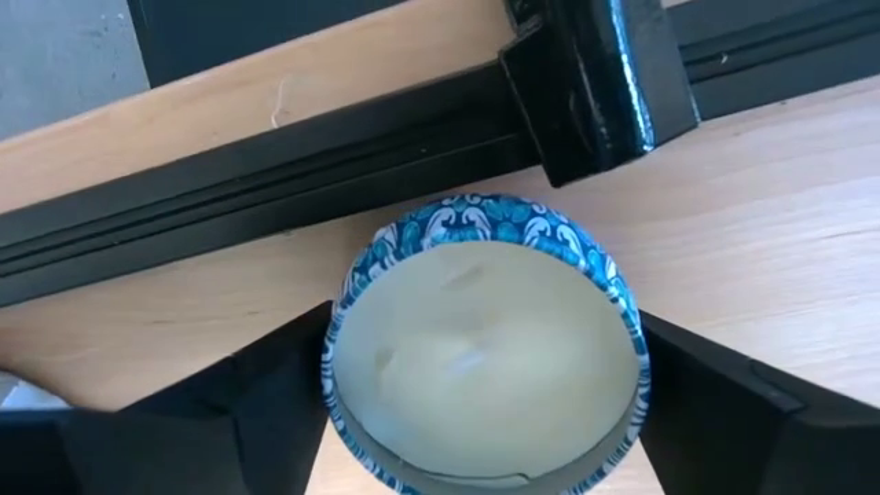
<question>offset fingertips→the black frame rail at 345,125, gripper frame, all three axes
1) right by 3 cm, up by 5 cm, back by 1 cm
2) left by 3 cm, down by 5 cm, back by 1 cm
3) left by 3 cm, up by 5 cm, back by 1 cm
4) right by 3 cm, down by 5 cm, back by 1 cm</question>
<answer>3) left by 3 cm, up by 5 cm, back by 1 cm</answer>
